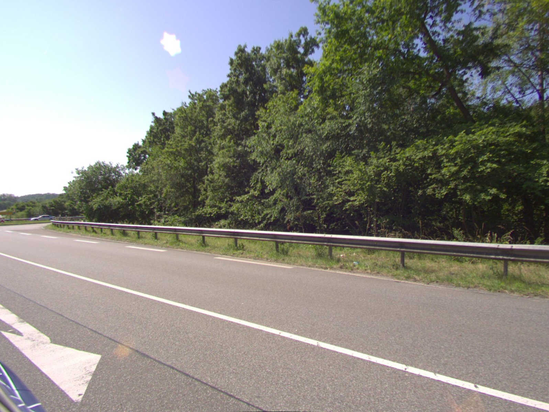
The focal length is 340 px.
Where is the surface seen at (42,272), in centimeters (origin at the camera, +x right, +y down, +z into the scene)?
(-580, 161, 863)

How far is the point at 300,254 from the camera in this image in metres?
10.3

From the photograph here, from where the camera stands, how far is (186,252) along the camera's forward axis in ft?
40.0

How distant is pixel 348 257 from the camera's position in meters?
10.3

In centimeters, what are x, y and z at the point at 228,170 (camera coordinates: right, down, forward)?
(-336, -249, 2503)

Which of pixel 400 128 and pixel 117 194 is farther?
pixel 117 194

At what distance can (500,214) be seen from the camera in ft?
47.8

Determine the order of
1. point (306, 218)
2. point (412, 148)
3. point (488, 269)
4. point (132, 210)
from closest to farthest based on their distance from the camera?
point (488, 269) → point (412, 148) → point (306, 218) → point (132, 210)

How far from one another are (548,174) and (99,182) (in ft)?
166

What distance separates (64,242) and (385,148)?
650 inches

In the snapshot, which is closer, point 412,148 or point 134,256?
point 134,256

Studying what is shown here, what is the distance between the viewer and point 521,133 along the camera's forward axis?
11.3m

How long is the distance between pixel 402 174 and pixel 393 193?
5.65 feet

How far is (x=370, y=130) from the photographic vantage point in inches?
574

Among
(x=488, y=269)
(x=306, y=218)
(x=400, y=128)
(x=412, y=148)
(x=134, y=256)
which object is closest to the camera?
(x=488, y=269)

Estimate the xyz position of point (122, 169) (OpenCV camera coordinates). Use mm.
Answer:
(-23316, -5481, 52741)

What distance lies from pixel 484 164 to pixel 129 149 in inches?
2366

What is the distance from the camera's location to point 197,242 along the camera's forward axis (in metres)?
15.6

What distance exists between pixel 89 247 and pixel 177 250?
459cm

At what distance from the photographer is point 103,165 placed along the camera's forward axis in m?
51.0

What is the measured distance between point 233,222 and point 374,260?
1767cm

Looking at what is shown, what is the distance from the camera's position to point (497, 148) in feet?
32.5

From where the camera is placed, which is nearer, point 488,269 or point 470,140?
point 488,269
